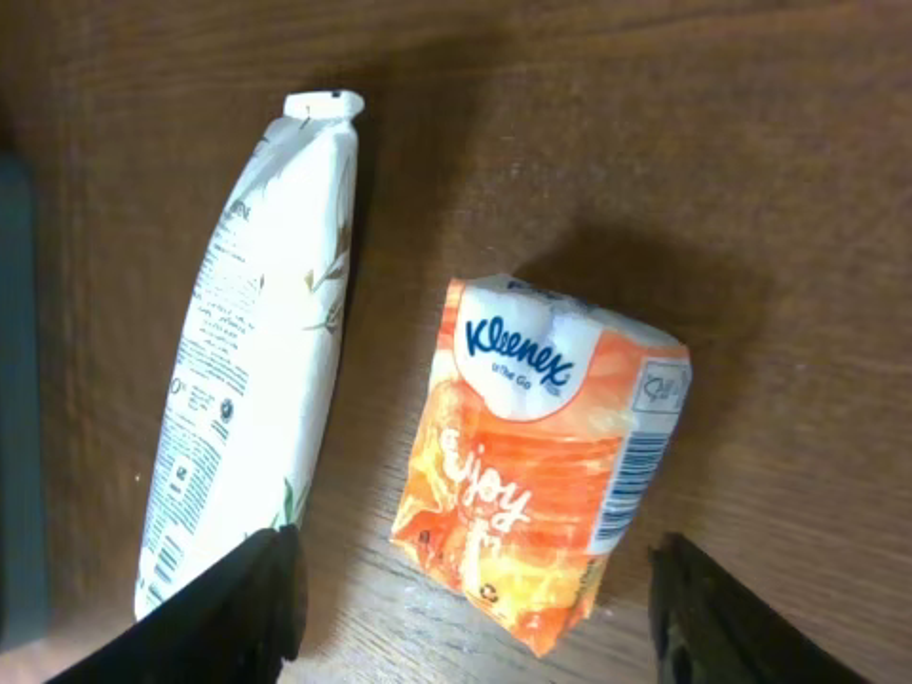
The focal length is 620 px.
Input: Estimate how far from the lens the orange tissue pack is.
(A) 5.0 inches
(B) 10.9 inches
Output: A
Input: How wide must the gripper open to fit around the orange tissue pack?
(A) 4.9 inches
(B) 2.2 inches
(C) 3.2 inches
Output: B
